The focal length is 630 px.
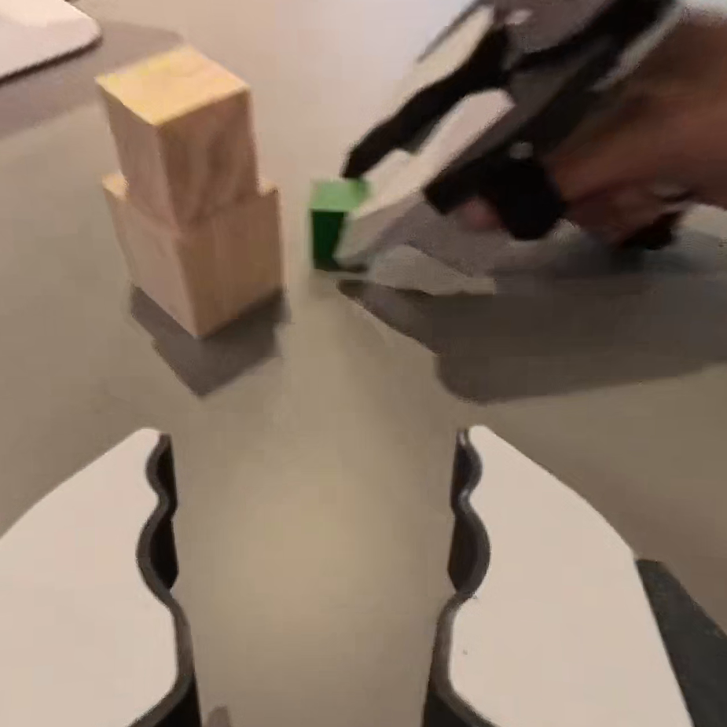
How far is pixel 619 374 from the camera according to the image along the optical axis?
26.8cm

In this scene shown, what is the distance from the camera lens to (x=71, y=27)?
469 millimetres

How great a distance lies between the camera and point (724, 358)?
0.275 m

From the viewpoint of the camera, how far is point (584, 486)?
22.9 centimetres

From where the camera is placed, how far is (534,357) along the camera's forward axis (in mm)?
274

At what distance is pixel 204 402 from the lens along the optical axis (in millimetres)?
251

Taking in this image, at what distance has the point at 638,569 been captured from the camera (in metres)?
0.088

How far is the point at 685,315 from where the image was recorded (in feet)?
0.961

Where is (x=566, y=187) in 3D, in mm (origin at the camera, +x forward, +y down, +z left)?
(266, -62, -76)

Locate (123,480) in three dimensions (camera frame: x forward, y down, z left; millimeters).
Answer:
(102, 21, 40)

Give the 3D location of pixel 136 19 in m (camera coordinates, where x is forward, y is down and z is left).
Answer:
(0.490, -0.232, 0.162)

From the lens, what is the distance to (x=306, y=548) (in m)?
0.207
